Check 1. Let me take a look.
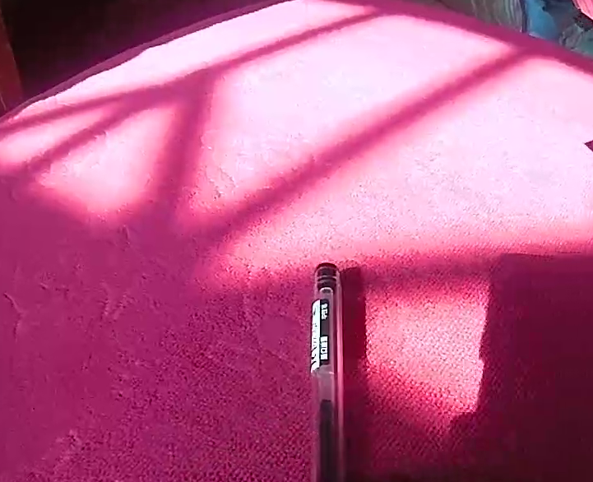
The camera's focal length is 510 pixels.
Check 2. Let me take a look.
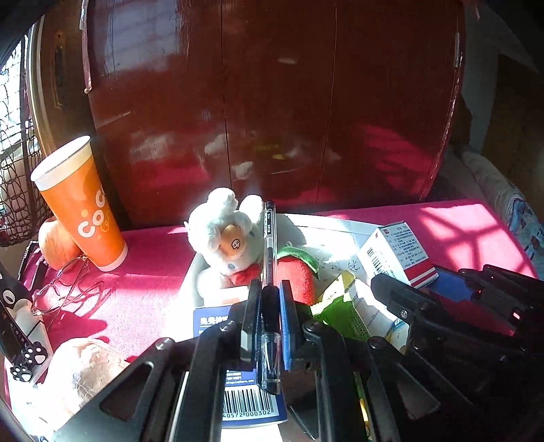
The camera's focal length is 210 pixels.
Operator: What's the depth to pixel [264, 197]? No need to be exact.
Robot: 29 cm
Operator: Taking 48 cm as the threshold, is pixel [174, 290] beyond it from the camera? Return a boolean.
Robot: false
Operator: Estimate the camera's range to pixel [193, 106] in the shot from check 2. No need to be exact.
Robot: 19 cm
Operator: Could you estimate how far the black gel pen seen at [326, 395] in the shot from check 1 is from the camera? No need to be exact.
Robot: 14 cm
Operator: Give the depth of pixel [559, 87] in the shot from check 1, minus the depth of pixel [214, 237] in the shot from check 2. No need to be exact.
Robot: 16 cm
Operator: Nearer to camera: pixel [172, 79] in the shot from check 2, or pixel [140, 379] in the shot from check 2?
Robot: pixel [140, 379] in the shot from check 2
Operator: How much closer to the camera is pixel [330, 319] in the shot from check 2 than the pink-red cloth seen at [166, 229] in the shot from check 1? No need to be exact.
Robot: 5 cm
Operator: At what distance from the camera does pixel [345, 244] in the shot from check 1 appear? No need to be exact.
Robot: 20 cm
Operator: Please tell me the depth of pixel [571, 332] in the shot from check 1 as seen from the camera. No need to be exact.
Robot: 16 cm
